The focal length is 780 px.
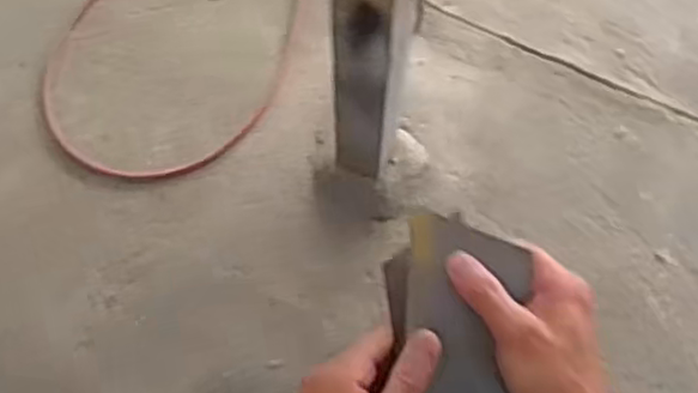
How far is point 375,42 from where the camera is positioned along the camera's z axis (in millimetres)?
1122

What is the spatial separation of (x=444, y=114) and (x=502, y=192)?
219 millimetres

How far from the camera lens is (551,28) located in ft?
5.756

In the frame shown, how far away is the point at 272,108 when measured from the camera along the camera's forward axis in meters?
1.667

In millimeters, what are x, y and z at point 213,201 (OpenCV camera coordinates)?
(-279, 10, 1607)

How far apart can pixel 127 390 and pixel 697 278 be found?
112.8 centimetres

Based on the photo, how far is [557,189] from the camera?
158.5cm

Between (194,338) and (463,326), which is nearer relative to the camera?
(463,326)

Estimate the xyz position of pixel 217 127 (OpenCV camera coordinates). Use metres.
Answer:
(-0.280, -0.147, 1.654)

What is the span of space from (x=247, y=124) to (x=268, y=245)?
262 mm

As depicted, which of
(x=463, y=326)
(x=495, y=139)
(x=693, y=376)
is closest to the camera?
(x=463, y=326)

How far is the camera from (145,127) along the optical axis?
1.654m

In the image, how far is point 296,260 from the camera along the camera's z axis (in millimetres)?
1610

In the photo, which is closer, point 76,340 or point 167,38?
point 76,340

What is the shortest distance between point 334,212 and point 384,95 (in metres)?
0.378

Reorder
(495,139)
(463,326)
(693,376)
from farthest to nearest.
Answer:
1. (495,139)
2. (693,376)
3. (463,326)

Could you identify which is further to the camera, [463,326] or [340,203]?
[340,203]

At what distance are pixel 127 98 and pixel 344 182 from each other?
0.528 m

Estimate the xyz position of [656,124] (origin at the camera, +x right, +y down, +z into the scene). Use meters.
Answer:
(0.634, -0.150, 1.604)

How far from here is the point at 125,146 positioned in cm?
163.9

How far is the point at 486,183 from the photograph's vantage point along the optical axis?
5.289 ft

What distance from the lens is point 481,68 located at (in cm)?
167.6
